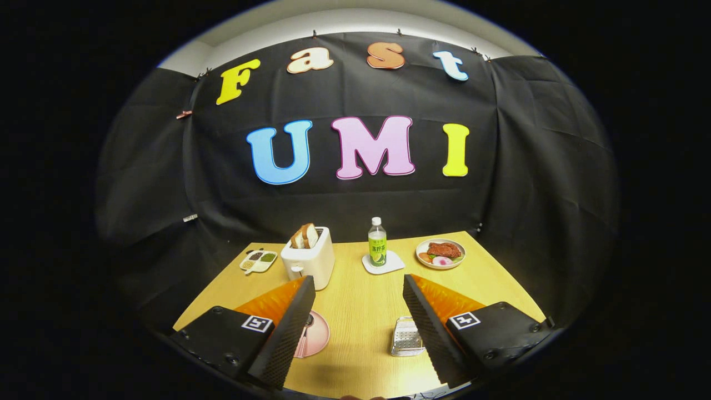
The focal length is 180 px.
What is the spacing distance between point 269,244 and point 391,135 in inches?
35.17

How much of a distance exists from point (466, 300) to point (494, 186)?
105.3 centimetres

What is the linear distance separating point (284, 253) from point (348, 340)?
0.343 m

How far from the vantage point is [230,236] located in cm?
89.7

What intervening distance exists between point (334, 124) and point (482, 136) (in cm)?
77.5

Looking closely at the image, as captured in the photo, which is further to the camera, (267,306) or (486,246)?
(486,246)

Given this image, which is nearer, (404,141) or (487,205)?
(404,141)

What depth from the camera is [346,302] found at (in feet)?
1.558

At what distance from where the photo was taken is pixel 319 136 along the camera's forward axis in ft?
2.424

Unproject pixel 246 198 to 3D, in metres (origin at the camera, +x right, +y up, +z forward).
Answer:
(-0.599, 0.058, 0.824)

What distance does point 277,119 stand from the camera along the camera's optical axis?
700mm

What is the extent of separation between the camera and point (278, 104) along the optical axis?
67.5cm

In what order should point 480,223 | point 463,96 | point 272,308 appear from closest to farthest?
point 272,308 < point 463,96 < point 480,223

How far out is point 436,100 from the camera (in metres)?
0.686

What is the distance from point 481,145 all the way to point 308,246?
3.242 feet

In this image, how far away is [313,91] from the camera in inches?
26.12

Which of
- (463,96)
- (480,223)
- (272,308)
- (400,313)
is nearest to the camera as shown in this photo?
(272,308)

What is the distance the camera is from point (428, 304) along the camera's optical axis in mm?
93

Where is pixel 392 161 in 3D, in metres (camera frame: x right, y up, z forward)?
(0.145, 0.233, 0.778)

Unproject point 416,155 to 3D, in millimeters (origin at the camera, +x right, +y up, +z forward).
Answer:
(258, 272, 776)

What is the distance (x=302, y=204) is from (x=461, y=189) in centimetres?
80.6

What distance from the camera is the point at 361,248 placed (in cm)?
79.6

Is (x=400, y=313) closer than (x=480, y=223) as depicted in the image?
Yes
